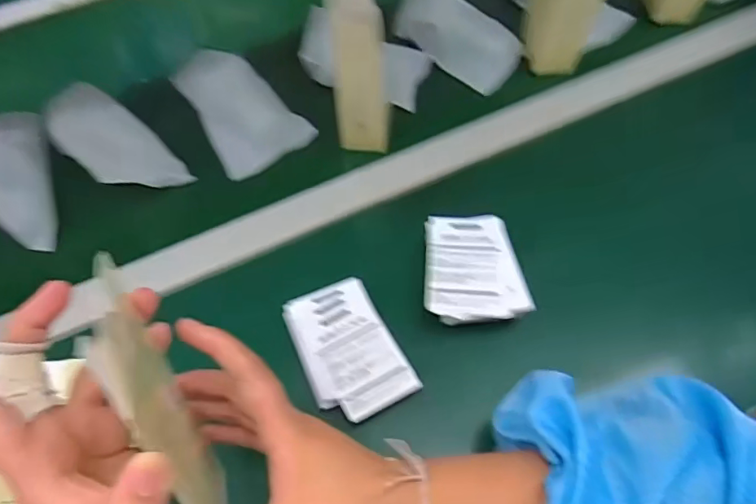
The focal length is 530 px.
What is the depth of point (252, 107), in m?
0.513
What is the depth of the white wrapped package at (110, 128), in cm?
48.8
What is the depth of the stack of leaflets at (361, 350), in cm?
39.5
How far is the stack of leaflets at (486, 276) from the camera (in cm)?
41.5
